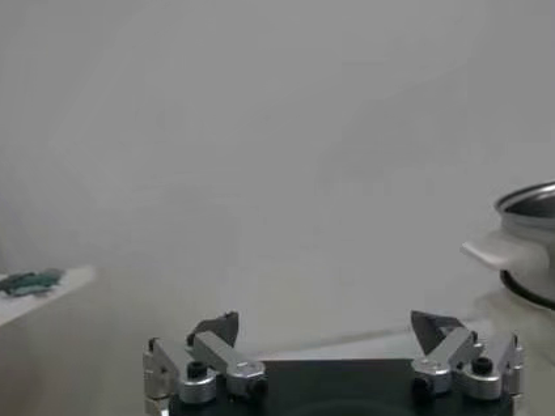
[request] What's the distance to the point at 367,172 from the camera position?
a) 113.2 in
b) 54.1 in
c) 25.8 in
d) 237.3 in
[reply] c
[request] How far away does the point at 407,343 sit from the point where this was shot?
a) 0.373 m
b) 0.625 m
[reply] b
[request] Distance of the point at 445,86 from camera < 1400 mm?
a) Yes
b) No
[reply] a
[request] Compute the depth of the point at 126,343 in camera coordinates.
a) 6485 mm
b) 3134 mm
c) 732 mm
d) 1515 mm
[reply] c
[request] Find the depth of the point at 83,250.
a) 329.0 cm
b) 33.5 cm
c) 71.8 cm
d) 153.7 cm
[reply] c
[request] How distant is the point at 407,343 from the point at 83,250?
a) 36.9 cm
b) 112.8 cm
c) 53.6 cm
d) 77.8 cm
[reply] c
